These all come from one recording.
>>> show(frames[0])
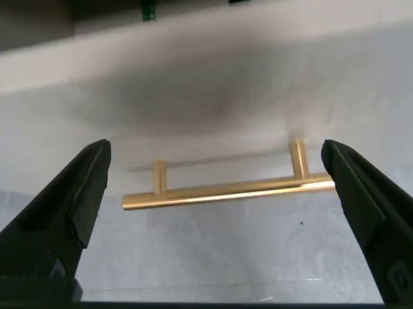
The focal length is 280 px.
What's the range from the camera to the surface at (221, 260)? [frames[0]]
0.616 m

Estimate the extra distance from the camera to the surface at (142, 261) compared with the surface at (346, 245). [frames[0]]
0.103 m

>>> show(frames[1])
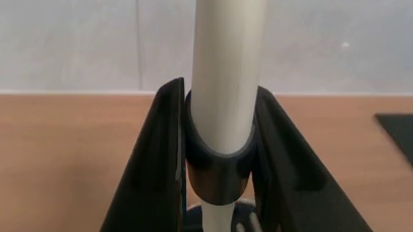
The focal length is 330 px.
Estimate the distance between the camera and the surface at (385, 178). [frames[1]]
0.625 m

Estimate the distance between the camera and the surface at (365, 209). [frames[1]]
0.562 m

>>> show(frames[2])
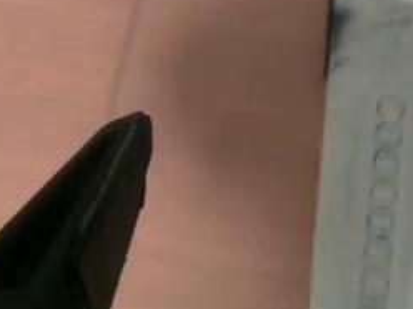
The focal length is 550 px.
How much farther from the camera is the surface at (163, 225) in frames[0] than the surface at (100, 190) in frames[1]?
0.157 m

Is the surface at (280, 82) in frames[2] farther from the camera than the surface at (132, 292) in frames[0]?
no

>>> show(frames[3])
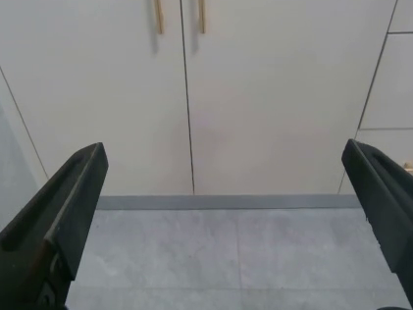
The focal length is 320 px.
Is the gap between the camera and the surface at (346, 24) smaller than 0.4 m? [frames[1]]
no

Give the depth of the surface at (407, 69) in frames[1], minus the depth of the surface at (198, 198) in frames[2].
0.595 m

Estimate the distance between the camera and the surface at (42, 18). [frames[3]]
0.646 m

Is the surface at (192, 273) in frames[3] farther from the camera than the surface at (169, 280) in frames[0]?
yes

